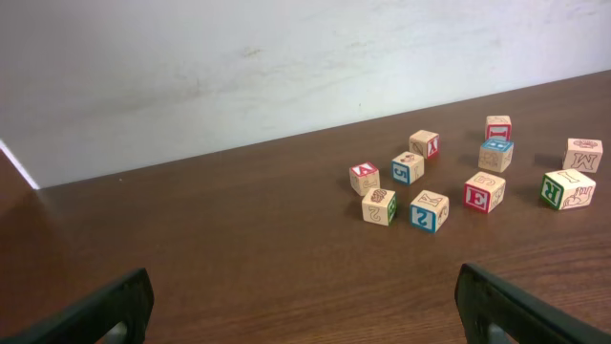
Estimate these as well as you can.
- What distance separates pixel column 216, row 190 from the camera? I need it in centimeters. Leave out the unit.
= 50.5
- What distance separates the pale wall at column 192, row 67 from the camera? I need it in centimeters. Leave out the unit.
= 55.9
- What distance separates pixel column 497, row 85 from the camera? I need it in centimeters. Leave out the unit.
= 61.8
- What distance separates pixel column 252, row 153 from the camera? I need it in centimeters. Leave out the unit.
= 59.9
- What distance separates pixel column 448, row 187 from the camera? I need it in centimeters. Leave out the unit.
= 39.5
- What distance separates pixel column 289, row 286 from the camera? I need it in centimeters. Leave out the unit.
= 31.1
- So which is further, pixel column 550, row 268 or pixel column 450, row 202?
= pixel column 450, row 202
